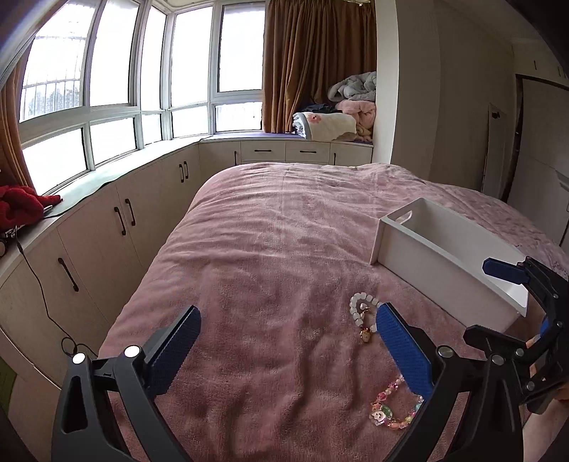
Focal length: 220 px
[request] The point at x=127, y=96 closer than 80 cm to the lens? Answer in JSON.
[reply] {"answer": false}
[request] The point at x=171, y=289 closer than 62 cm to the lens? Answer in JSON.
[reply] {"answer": true}
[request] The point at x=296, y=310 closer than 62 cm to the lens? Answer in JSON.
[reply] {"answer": true}
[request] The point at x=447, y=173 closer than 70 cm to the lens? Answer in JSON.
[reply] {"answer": false}
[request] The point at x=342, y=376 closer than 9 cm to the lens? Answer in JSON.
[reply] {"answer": false}
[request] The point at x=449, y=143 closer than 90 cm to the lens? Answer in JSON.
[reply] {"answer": false}
